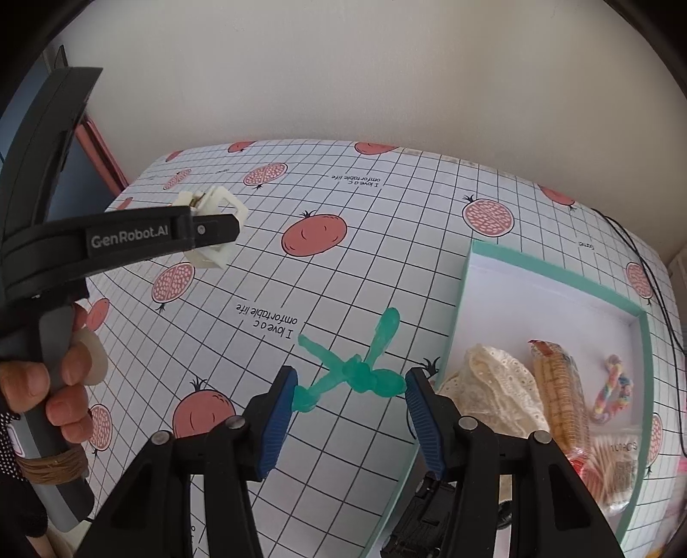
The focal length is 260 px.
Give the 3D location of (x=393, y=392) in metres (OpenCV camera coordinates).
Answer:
(0.022, 0.044, 0.123)

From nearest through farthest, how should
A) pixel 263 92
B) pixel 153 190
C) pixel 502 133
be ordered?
pixel 502 133, pixel 263 92, pixel 153 190

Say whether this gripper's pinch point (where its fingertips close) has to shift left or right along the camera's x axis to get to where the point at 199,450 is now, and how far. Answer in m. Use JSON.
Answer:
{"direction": "left", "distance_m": 0.047}

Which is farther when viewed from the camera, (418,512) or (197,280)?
(197,280)

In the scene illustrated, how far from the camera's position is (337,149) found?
0.363m

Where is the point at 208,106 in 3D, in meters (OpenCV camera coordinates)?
(-0.339, -0.477, 0.445)

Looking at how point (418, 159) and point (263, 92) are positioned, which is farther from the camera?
point (263, 92)

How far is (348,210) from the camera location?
0.284 m

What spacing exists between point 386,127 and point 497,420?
1.463 ft

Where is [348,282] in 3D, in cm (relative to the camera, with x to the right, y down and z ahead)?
(0.0, -1.7, 23.3)

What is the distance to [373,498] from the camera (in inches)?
5.57

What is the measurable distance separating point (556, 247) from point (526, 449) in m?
0.265

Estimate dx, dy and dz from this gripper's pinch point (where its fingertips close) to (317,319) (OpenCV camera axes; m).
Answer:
(-0.026, -0.022, 0.088)

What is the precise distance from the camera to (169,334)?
228 millimetres

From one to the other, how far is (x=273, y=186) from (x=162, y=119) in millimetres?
642

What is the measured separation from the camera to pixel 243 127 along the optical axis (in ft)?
1.552

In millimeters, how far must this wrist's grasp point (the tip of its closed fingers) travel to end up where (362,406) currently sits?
61

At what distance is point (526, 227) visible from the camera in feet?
0.801

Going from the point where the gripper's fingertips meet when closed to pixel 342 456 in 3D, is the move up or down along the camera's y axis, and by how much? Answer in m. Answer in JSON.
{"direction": "down", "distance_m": 0.069}

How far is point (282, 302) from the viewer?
0.230m

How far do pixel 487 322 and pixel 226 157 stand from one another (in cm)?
51.6

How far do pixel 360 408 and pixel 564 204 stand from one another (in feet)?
1.223

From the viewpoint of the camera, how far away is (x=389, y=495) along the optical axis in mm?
142

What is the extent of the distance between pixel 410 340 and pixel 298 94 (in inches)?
18.52

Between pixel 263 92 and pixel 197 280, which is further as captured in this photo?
pixel 263 92

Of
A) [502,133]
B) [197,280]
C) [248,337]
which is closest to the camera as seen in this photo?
[248,337]

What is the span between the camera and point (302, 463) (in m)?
0.159
